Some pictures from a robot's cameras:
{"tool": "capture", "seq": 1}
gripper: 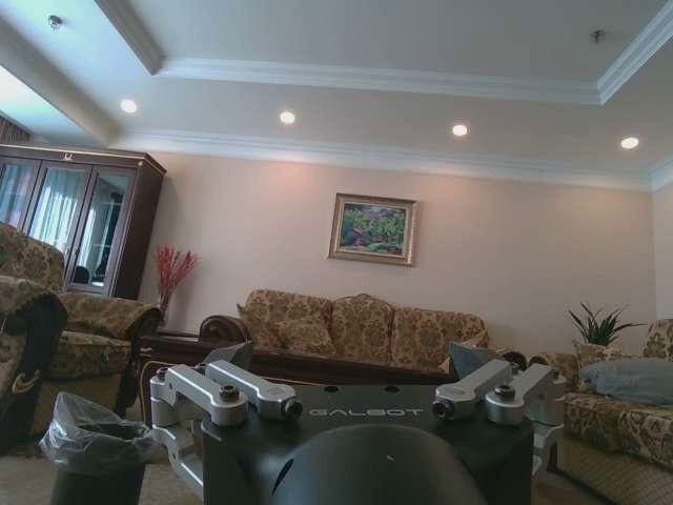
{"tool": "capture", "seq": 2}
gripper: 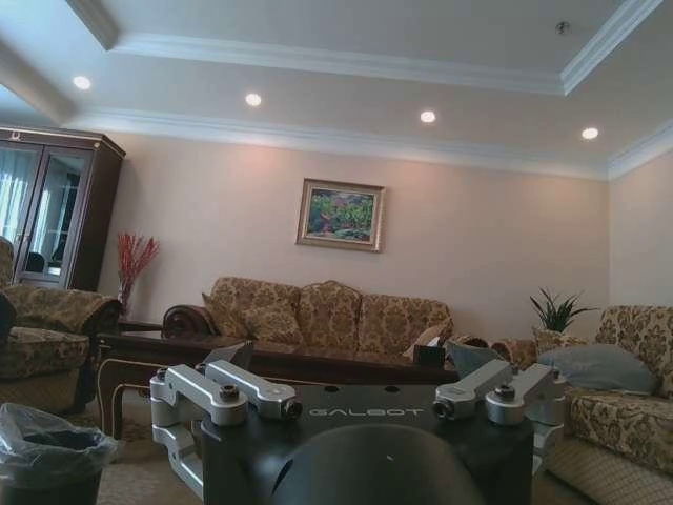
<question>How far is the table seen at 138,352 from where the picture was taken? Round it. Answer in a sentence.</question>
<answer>The distance between the lens and the table seen at 138,352 is 1.7 m.</answer>
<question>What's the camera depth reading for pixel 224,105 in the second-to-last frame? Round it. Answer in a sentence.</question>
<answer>Looking through the camera, pixel 224,105 in the second-to-last frame is about 3.7 m away.</answer>
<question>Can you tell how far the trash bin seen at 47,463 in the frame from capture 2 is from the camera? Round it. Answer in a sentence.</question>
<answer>Along the camera's viewing axis, the trash bin seen at 47,463 in the frame from capture 2 is 1.0 m out.</answer>
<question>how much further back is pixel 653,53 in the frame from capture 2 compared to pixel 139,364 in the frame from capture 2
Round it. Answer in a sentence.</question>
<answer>The depth of pixel 653,53 in the frame from capture 2 exceeds that of pixel 139,364 in the frame from capture 2 by 0.9 m.</answer>
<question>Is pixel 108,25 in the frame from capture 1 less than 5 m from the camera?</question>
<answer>yes</answer>
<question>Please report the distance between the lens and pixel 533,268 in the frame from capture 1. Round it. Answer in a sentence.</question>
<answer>The distance between the lens and pixel 533,268 in the frame from capture 1 is 3.8 m.</answer>
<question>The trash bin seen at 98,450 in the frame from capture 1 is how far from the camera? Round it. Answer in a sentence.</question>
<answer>The trash bin seen at 98,450 in the frame from capture 1 lies at roughly 1.0 m from the camera.</answer>
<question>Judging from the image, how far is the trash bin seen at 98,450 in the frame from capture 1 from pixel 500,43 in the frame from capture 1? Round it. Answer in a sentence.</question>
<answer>The real-world distance between the trash bin seen at 98,450 in the frame from capture 1 and pixel 500,43 in the frame from capture 1 is approximately 3.1 m.</answer>
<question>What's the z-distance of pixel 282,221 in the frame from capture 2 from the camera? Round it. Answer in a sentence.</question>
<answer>The estimated depth of pixel 282,221 in the frame from capture 2 from the camera is 3.9 m.</answer>
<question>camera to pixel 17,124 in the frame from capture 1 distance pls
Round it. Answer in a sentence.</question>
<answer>Pixel 17,124 in the frame from capture 1 lies at roughly 4.2 m from the camera.</answer>
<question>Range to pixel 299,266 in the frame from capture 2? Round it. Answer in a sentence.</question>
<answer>The distance from the camera to pixel 299,266 in the frame from capture 2 is 3.9 m.</answer>
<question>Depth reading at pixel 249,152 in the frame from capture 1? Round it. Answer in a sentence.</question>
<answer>Pixel 249,152 in the frame from capture 1 is at a depth of 4.2 m.</answer>
